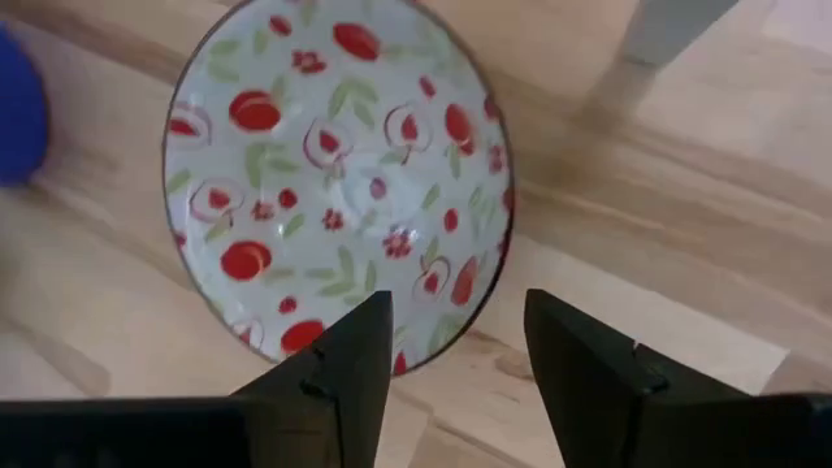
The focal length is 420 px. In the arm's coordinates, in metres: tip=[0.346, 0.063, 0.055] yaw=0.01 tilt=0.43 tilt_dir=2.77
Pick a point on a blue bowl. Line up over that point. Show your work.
Blue bowl: at (24, 131)
Where the gripper would land: (514, 251)
Error right in the image ~ -0.262 m
Error up in the image ~ 0.049 m
Image right, in the arm's axes = (cos(yaw), sin(yaw)) = (cos(0.01), sin(0.01)) = (1.000, 0.010)
Image up, in the arm's axes = (-sin(yaw), cos(yaw)) = (-0.010, 1.000)
Move = error right * image right + error up * image up = -0.262 * (1.000, 0.010) + 0.049 * (-0.010, 1.000) = (-0.262, 0.046) m
Goal = tip + move = (0.346, 0.063) + (-0.262, 0.046) = (0.084, 0.109) m
Distance to move = sqrt((-0.262)**2 + 0.046**2) = 0.266 m
Lined up to begin with (within 0.02 m)? 0.266 >= 0.02, so no
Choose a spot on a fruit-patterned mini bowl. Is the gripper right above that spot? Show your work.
Fruit-patterned mini bowl: at (339, 195)
Where the gripper would land: (514, 251)
Error right in the image ~ -0.071 m
Error up in the image ~ 0.021 m
Image right, in the arm's axes = (cos(yaw), sin(yaw)) = (cos(0.01), sin(0.01)) = (1.000, 0.010)
Image up, in the arm's axes = (-sin(yaw), cos(yaw)) = (-0.010, 1.000)
Move = error right * image right + error up * image up = -0.071 * (1.000, 0.010) + 0.021 * (-0.010, 1.000) = (-0.071, 0.020) m
Goal = tip + move = (0.346, 0.063) + (-0.071, 0.020) = (0.275, 0.083) m
Distance to move = sqrt((-0.071)**2 + 0.020**2) = 0.074 m
Lined up (within 0.02 m)? 0.074 >= 0.02, so no
